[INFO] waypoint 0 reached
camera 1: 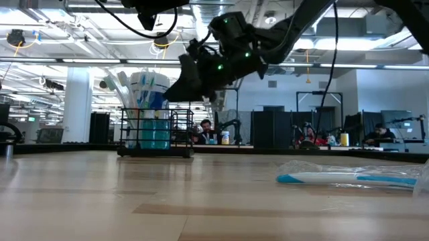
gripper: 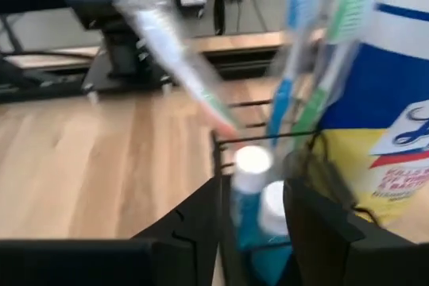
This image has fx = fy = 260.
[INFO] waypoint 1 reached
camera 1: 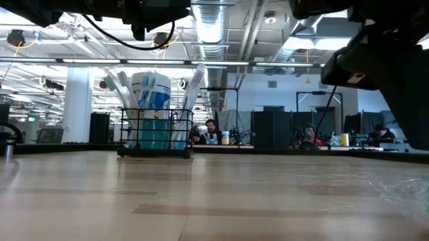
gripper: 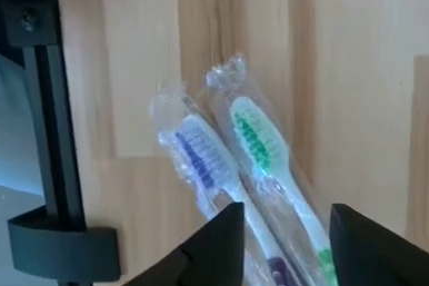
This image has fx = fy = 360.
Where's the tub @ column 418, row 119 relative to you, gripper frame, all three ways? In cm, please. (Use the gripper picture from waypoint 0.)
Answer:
Right: 9.7 centimetres; up: 1.8 centimetres; forward: 4.4 centimetres.
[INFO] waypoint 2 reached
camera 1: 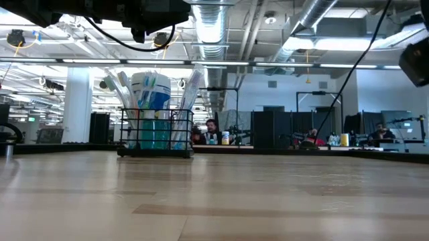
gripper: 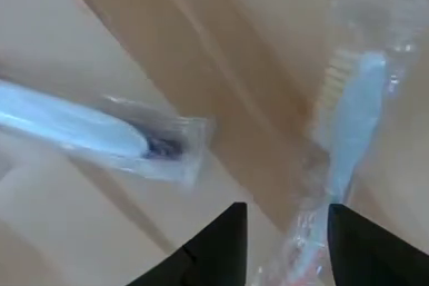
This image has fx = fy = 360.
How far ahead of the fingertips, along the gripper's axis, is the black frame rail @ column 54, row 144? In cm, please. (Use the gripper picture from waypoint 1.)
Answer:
Approx. 6.0 centimetres.
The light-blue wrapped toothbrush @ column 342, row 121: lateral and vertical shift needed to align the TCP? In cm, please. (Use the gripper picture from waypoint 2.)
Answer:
Right: 1.8 centimetres; up: 2.5 centimetres.
